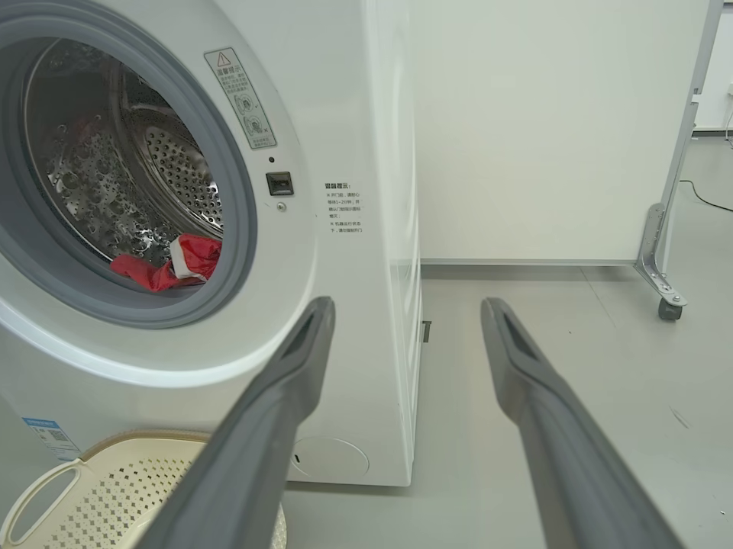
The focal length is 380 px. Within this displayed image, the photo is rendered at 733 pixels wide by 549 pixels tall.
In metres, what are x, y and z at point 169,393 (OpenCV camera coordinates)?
(-0.227, 0.138, 0.448)

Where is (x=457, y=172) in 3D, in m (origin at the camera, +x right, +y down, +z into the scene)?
(0.202, -0.226, 0.821)

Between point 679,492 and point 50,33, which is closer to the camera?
point 50,33

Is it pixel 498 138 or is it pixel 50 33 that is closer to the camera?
pixel 50 33

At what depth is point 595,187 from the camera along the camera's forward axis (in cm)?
77.8

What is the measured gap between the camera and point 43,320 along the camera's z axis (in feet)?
1.466

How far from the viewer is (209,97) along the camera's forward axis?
11.56 inches

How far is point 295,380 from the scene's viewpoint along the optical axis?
78 mm

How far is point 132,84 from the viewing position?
60.4 centimetres

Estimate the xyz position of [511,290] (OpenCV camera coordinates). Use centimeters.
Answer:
(36.2, 3.9, 91.8)

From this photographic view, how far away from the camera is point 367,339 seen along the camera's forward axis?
14.46 inches

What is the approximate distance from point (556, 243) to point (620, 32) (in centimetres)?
43.7

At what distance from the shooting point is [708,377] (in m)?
0.620

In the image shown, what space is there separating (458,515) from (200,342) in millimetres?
387

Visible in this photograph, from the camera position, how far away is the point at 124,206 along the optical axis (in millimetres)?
629

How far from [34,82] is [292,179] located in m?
0.317

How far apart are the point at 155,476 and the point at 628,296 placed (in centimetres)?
98.7

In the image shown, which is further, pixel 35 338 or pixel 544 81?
pixel 544 81

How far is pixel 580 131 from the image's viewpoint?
72.2cm

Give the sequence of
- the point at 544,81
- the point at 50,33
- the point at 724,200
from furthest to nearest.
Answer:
the point at 724,200, the point at 544,81, the point at 50,33

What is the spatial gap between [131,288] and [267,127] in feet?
0.929

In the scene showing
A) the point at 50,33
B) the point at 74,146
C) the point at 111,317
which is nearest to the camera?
the point at 50,33

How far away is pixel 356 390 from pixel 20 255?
15.00 inches
